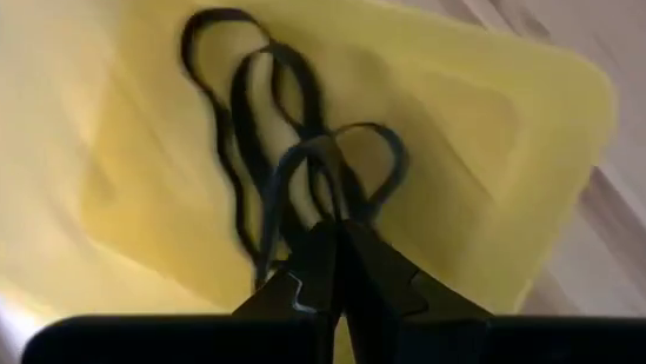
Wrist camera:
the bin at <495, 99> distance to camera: 18.1 centimetres
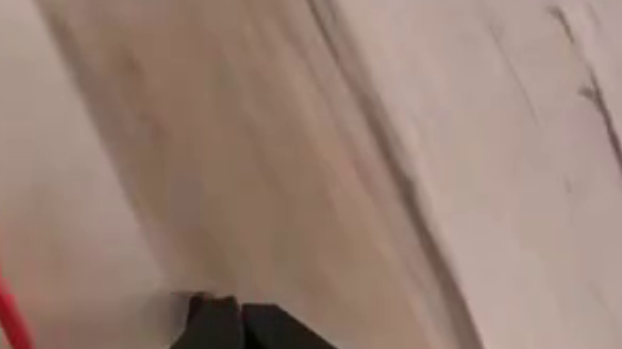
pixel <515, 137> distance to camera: 12.0 centimetres
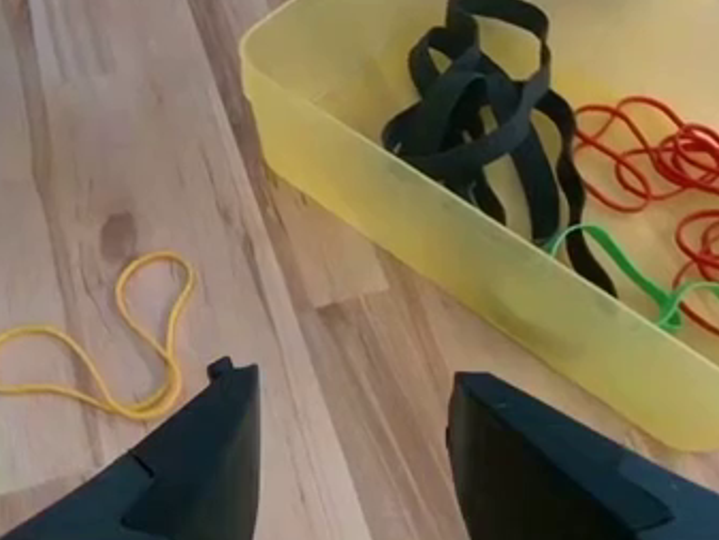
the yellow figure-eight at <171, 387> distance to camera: 27.5 centimetres
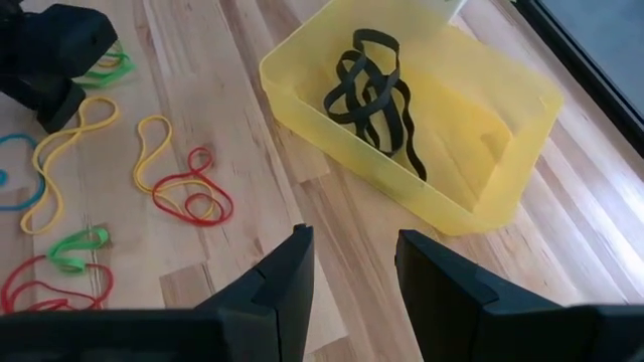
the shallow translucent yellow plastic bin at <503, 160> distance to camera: 36.8 centimetres
